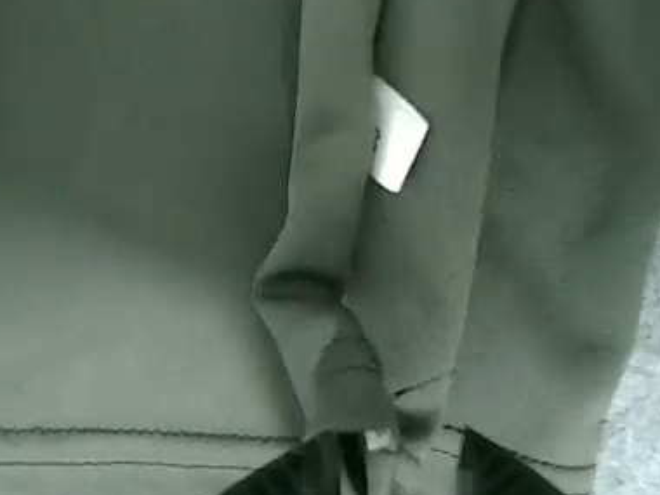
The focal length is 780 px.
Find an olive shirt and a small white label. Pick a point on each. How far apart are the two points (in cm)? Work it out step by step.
Olive shirt: pixel (96, 221), depth ≈ 14.6 cm
Small white label: pixel (393, 136), depth ≈ 14.0 cm
Difference across the image ≈ 5.7 cm
Depth difference = 14.6 - 14.0 = 0.6 cm
Distance = √(difference across the image² + depth difference²) = √(5.7² + 0.6²) = 5.7 cm
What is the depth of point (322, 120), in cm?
13.9
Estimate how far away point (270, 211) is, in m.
0.147
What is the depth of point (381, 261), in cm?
14.7
